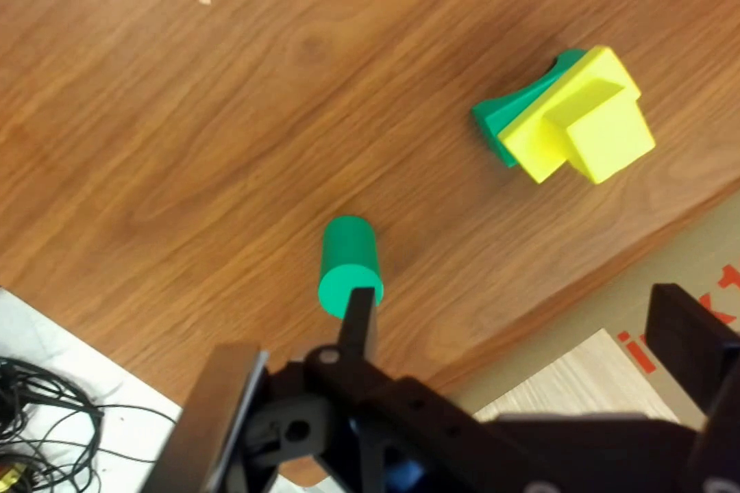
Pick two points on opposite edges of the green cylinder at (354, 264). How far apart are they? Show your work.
Real size ≈ 2.7 cm
Opposite edges: (320, 271), (378, 261)
Size in the image = √((378 − 320)² + (271 − 261)²) = 59 px
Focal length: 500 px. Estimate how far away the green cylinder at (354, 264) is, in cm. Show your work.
Distance = focal length × real size ÷ size in the image = 500 × 2.7 ÷ 59 = 22.9 cm
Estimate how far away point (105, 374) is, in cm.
113.2
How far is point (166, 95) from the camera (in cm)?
24.0
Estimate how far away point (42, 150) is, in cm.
24.2
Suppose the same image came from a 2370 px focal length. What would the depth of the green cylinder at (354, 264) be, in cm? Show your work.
Distance = focal length × real size ÷ size in the image = 2370 × 2.7 ÷ 59 = 108.5 cm
